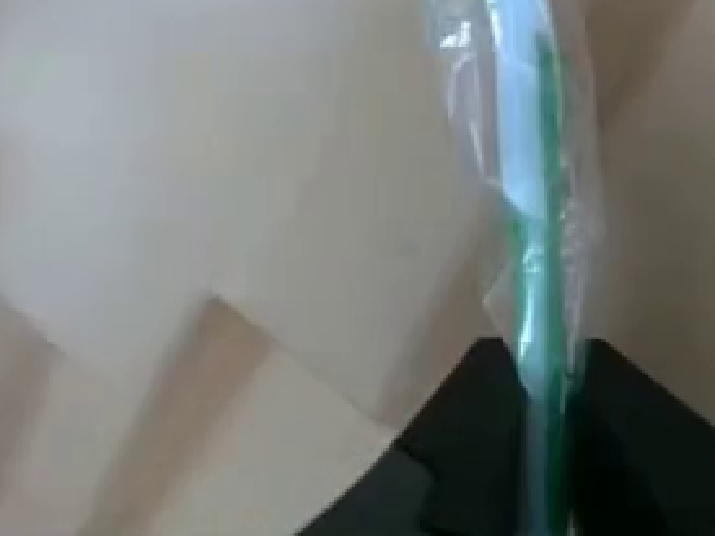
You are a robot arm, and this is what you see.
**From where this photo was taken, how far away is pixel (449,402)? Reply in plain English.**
Pixel (449,402) has a depth from the camera of 8.5 cm.

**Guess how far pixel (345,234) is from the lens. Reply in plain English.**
The image puts pixel (345,234) at a depth of 13.0 cm.

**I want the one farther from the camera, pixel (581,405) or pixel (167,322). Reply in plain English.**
Ranking pixel (581,405) and pixel (167,322) by depth, the farther comes out as pixel (167,322).

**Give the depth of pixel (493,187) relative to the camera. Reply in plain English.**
In camera coordinates, pixel (493,187) has a depth of 11.8 cm.

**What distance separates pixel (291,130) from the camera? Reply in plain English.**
The distance between the lens and pixel (291,130) is 13.4 cm.

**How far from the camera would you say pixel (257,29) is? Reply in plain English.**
Measured from the camera, pixel (257,29) is 13.7 cm away.

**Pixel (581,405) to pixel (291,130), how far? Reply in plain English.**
The distance of pixel (581,405) from pixel (291,130) is about 6.9 cm.

